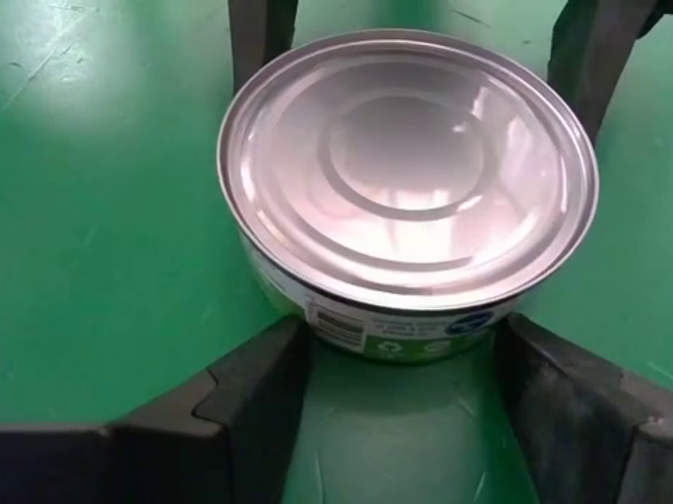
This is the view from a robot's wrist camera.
1. How far is the spot at <108, 144> from me, looking through this camera? Answer in centimetres.
15.9
2. Please compare the spot at <204, 374> and the spot at <541, 122> and say which is nearer to the camera.
spot at <204, 374>
3. i need the depth for the spot at <551, 427>
Answer in centimetres.
7.6
4. Which one is deeper in the image, the spot at <310, 340> or the spot at <527, 405>?
spot at <310, 340>
5. is the spot at <396, 254> further away than 5.2 centimeters from cam
yes
6. Distance of the spot at <310, 340> relative to the spot at <396, 254>? Answer in centimetres.
3.5
7. How far does the spot at <541, 122> sit from the spot at <204, 374>? Answer in centimetres.
9.0
8. How far is the spot at <551, 427> located from the spot at <527, 405>? Answer in centimetres.
0.9
